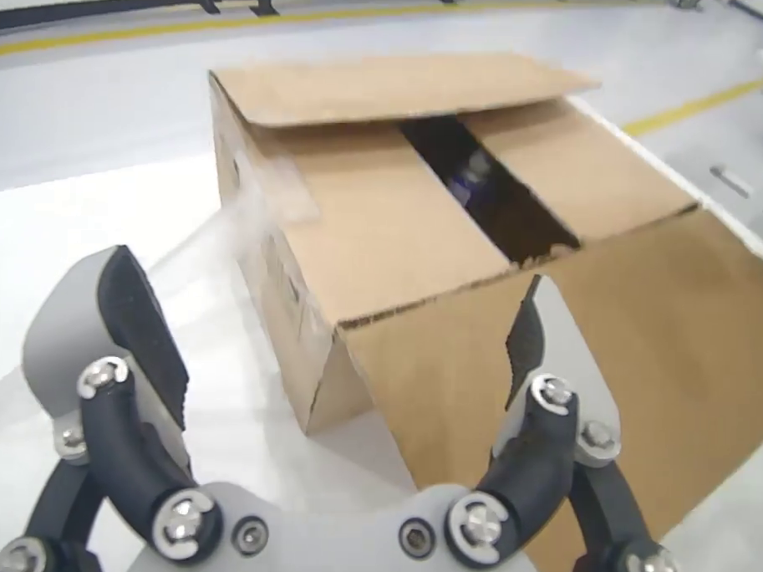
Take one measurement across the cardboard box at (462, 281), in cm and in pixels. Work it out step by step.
True size ≈ 34.2 cm
Opposite edges: (313, 430), (611, 134)
Size in pixels = √((611 − 313)² + (430 − 134)²) = 420 px
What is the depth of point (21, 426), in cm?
27.7
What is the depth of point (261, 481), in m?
0.277
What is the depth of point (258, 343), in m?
0.342
